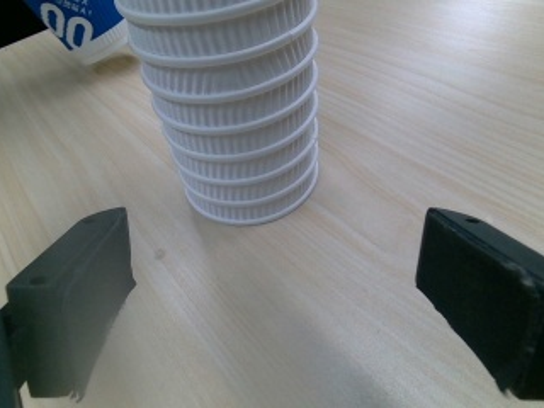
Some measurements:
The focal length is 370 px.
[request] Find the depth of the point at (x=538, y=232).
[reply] Looks like 6.9 in.
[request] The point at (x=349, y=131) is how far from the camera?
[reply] Roughly 9.3 in from the viewpoint.
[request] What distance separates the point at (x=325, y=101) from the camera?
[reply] 10.3 in, roughly.
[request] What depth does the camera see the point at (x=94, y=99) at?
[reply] That's 11.9 in.
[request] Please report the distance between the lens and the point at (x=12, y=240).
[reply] I'd say 8.0 in.
